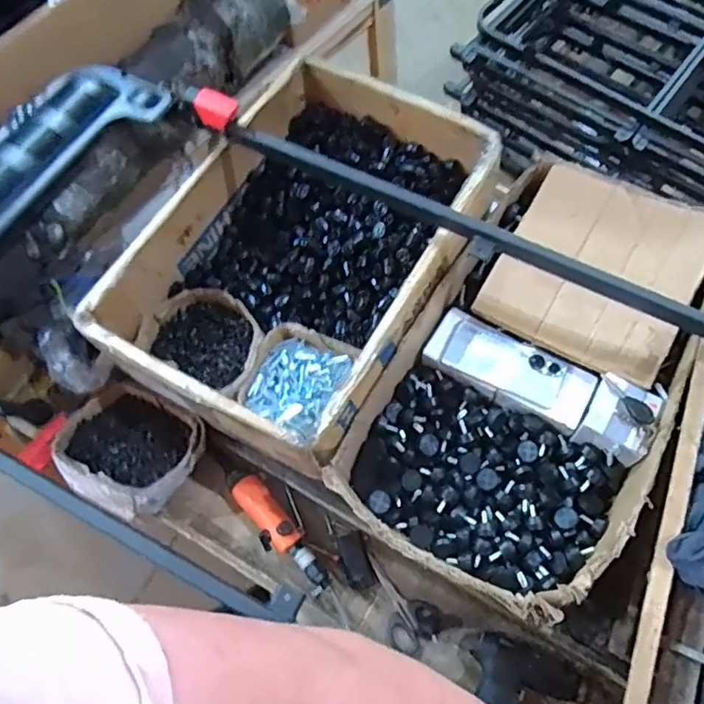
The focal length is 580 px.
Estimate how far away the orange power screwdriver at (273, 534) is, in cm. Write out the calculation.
Opposite edges: (231, 474), (323, 590)
Physical size across the line of sight ≈ 20.1 cm
Apparent size = √((323 - 231)² + (590 - 474)²) = 148 px
Distance from the camera = focal length × physical size / apparent size = 580 × 20.1 / 148 = 78.8 cm
